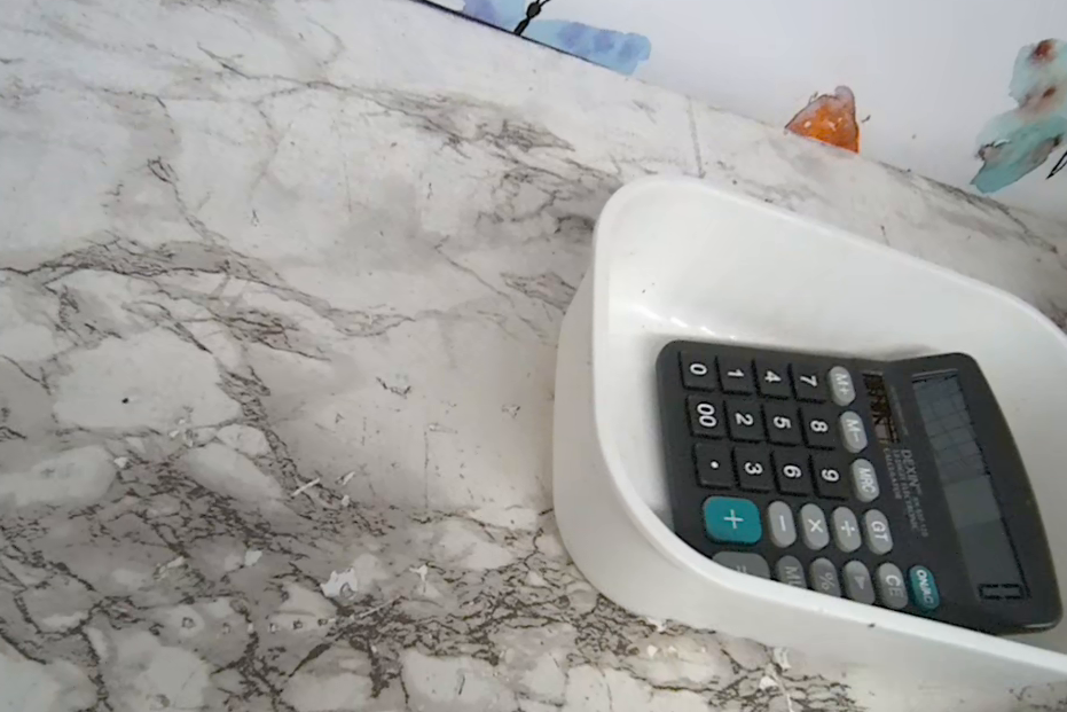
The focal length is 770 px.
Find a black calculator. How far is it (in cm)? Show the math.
Location: (846, 472)
Endpoints: (668, 479), (1033, 495)
Span in the image = √((1033 − 668)² + (495 − 479)²) = 365 px
Actual span ≈ 13.9 cm
Depth = focal length × actual span ÷ span in the image = 770 × 13.9 ÷ 365 = 29.3 cm
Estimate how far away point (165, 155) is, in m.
0.317
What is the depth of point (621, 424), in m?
0.322
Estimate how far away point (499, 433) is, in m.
0.306
